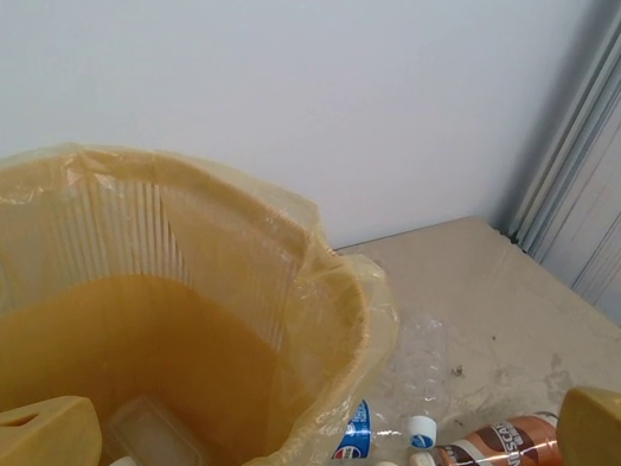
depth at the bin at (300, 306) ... 269 mm
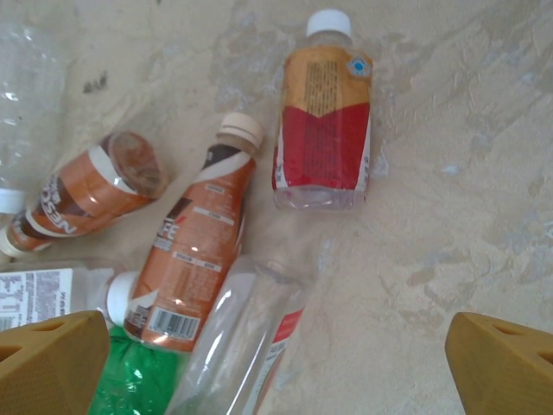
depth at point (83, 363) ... 84 mm
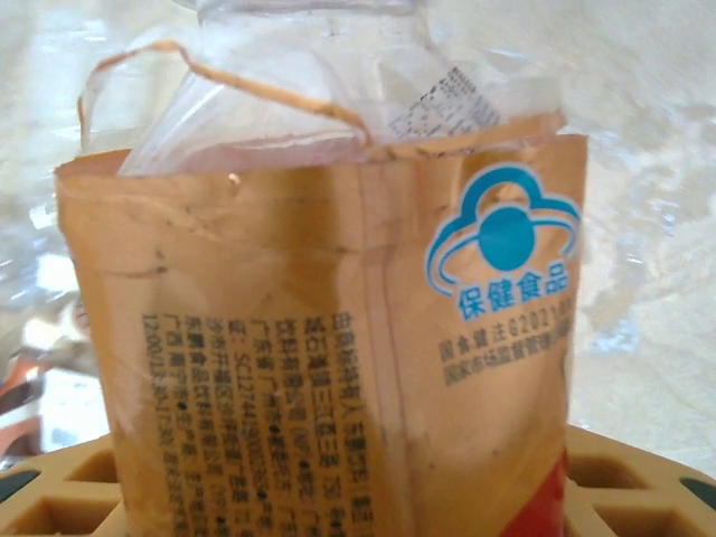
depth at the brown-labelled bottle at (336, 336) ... 45 mm
